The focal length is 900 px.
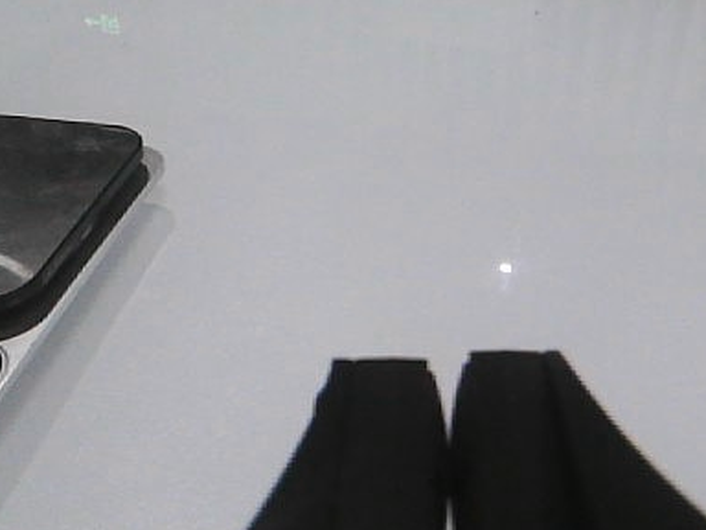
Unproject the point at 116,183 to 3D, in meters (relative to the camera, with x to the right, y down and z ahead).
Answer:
(-0.106, -0.037, 0.417)

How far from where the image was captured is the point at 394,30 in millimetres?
668

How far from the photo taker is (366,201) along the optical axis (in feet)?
1.546

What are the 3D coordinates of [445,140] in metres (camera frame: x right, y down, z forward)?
(0.054, -0.073, 0.527)

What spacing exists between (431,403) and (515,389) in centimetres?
1.0

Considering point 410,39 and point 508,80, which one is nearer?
point 508,80

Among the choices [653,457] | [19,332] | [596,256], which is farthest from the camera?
[596,256]

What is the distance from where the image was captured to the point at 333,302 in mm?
403

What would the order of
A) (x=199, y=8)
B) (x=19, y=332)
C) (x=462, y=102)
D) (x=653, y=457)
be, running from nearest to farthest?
(x=653, y=457)
(x=19, y=332)
(x=462, y=102)
(x=199, y=8)

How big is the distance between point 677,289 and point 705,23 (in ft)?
1.206

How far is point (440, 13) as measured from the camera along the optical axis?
699mm

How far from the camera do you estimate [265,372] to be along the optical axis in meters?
0.366

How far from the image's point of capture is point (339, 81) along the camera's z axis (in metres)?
0.593

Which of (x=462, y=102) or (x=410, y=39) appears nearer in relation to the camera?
(x=462, y=102)

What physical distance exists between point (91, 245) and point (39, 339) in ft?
0.171

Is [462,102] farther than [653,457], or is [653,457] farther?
[462,102]

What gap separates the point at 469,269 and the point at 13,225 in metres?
0.197

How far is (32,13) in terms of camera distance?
687 millimetres

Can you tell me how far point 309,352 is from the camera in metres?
0.376

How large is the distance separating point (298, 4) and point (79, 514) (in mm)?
495

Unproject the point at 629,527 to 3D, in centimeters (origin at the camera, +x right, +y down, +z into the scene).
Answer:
(2.3, 2.2, 7.7)

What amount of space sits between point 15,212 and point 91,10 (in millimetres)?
354

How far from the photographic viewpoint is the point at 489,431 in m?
0.098
